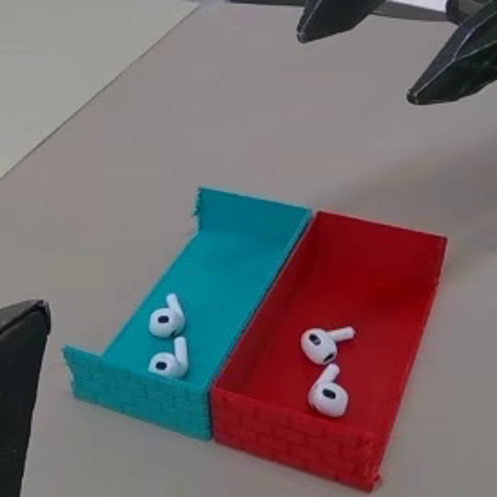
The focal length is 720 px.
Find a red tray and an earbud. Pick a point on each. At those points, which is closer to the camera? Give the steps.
Red tray: at (367, 276), depth ≈ 38.2 cm
Earbud: at (318, 341), depth ≈ 34.0 cm
Comparison: 34.0 < 38.2
Closer: earbud
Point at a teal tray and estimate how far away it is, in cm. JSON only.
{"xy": [225, 269], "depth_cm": 39.2}
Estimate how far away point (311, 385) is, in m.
0.324
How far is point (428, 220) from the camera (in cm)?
41.9
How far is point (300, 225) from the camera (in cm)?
39.0
